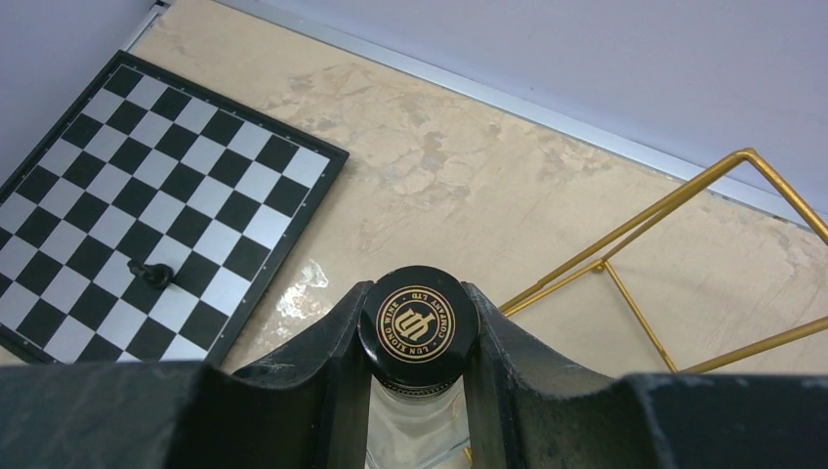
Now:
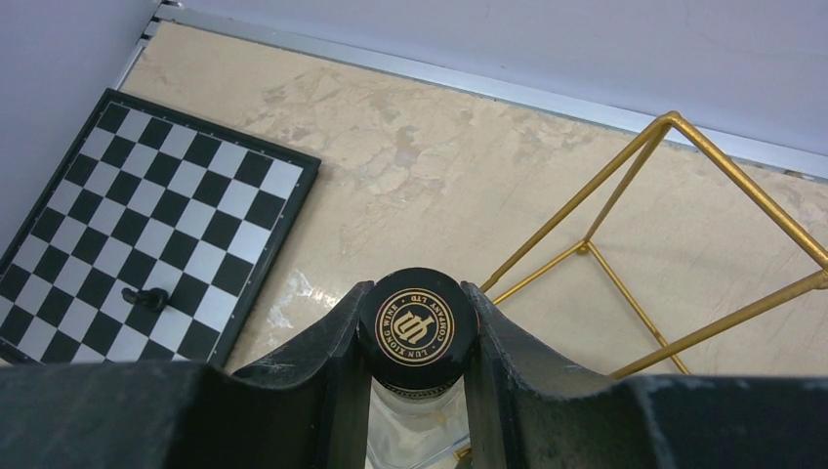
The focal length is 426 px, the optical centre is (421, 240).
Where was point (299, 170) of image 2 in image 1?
[325, 160]
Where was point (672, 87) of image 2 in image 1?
[688, 128]
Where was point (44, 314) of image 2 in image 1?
[25, 280]
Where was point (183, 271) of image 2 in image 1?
[192, 249]
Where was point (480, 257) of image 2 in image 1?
[500, 266]
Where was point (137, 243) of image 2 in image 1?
[141, 215]
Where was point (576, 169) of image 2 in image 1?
[595, 193]
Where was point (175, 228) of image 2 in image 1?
[186, 204]
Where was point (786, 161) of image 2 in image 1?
[775, 208]
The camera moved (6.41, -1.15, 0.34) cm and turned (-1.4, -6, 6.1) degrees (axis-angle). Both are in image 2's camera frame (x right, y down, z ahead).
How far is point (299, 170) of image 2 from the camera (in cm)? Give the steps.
Same point in image 1: (325, 160)
Lens distortion: small
Corrected for the turn = (325, 160) rotated by (1.4, 6, -6.1) degrees = (362, 159)
Parallax in x = 362 − 299 = 63 px
Pixels from centre = 362 − 421 = -59 px
Depth = (focal length × move right − pixels from centre × move ahead) / parallax = (426 × 6.41 − (-59) × 0.34) / 63 = (2730.66 − (-20.06)) / 63 = 2750.72 / 63 = 43.7 cm
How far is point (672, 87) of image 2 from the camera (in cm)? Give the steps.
Same point in image 1: (688, 128)
Lens distortion: small
Corrected for the turn = (688, 128) rotated by (1.4, 6, -6.1) degrees = (742, 75)
Parallax in x = 742 − 672 = 70 px
Pixels from centre = 742 − 421 = 321 px
Depth = (focal length × move right − pixels from centre × move ahead) / parallax = (426 × 6.41 − 321 × 0.34) / 70 = (2730.66 − 109.14) / 70 = 2621.52 / 70 = 37.5 cm
